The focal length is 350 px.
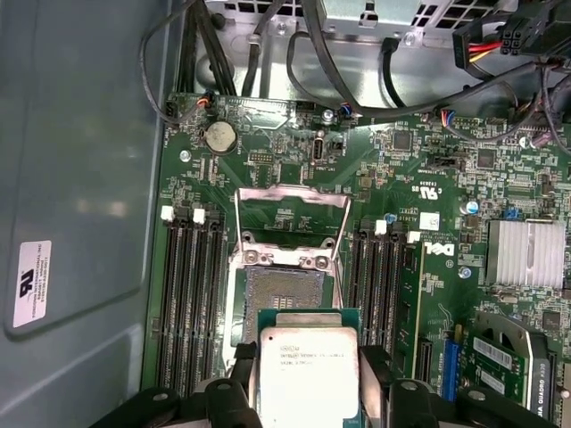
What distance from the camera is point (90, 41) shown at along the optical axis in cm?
15.0

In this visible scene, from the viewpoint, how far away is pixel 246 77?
25.6 cm

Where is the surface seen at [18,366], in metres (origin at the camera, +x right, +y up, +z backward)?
(-0.096, -0.053, -0.126)

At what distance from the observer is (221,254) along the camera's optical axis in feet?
0.776

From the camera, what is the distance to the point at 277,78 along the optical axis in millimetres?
255

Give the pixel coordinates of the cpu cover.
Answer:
(291,191)

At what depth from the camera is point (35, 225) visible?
127 millimetres

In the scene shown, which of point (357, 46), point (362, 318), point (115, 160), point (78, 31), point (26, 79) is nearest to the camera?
point (26, 79)

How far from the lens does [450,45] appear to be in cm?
25.6

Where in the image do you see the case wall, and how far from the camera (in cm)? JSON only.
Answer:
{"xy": [80, 177], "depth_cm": 15.3}

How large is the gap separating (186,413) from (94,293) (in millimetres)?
103

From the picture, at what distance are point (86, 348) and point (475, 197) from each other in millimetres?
249

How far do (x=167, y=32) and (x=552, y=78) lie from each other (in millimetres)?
265

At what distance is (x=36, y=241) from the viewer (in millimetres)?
128

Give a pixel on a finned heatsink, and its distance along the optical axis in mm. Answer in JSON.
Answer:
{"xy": [527, 253], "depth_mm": 224}

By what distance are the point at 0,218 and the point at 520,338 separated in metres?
0.224

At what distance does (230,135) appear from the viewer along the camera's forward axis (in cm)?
23.6

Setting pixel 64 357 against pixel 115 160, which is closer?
pixel 64 357

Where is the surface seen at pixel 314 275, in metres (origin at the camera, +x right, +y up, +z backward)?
(0.019, -0.037, -0.233)

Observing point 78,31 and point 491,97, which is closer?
point 78,31
